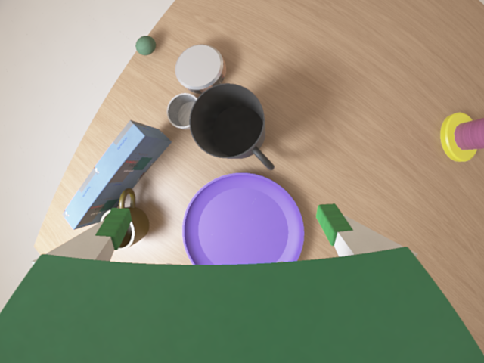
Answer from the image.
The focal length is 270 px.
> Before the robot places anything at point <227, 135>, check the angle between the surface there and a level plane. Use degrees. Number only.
0
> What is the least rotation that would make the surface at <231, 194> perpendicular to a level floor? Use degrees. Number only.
90
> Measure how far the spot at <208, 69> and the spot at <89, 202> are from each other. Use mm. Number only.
290
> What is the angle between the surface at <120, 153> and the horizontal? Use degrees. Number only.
0
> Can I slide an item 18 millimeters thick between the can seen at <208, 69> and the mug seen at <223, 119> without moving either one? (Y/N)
Y.
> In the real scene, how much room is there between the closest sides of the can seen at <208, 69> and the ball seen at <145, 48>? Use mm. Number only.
64
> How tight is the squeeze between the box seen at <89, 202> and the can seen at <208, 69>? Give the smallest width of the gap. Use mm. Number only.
88
